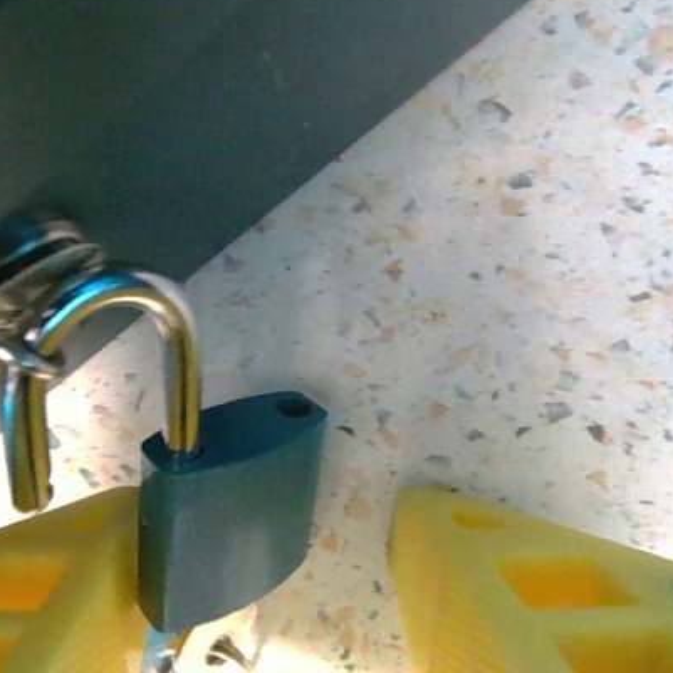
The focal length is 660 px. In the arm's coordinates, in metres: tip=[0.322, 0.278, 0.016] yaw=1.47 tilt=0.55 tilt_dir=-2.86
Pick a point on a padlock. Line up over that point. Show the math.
Padlock: at (230, 514)
Where the gripper would land: (275, 521)
Error right in the image ~ -0.002 m
Error up in the image ~ 0.005 m
Image right, in the arm's axes = (cos(yaw), sin(yaw)) = (cos(1.47), sin(1.47)) = (0.101, 0.995)
Image up, in the arm's axes = (-sin(yaw), cos(yaw)) = (-0.995, 0.101)
Move = error right * image right + error up * image up = -0.002 * (0.101, 0.995) + 0.005 * (-0.995, 0.101) = (-0.005, -0.001) m
Goal = tip + move = (0.322, 0.278) + (-0.005, -0.001) = (0.317, 0.277) m
Distance to move = sqrt((-0.005)**2 + (-0.001)**2) = 0.005 m
Already lined up (within 0.02 m)? 0.005 < 0.02, so yes
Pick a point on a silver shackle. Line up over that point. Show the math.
Silver shackle: at (183, 388)
Where the gripper would land: (275, 521)
Error right in the image ~ -0.005 m
Error up in the image ~ 0.021 m
Image right, in the arm's axes = (cos(yaw), sin(yaw)) = (cos(1.47), sin(1.47)) = (0.101, 0.995)
Image up, in the arm's axes = (-sin(yaw), cos(yaw)) = (-0.995, 0.101)
Move = error right * image right + error up * image up = -0.005 * (0.101, 0.995) + 0.021 * (-0.995, 0.101) = (-0.021, -0.003) m
Goal = tip + move = (0.322, 0.278) + (-0.021, -0.003) = (0.301, 0.275) m
Distance to move = sqrt((-0.021)**2 + (-0.003)**2) = 0.021 m
Already lined up (within 0.02 m)? 0.021 >= 0.02, so no
